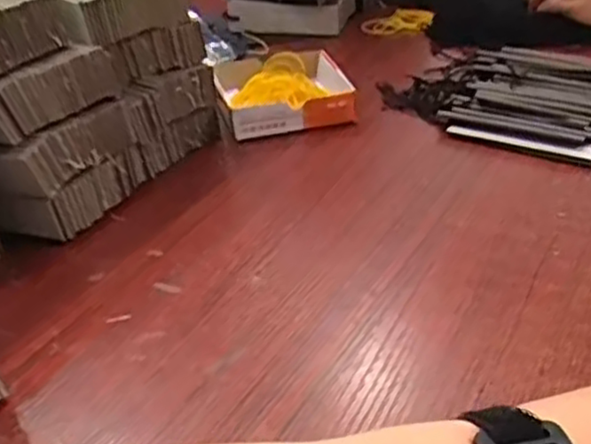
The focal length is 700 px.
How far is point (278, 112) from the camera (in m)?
0.63
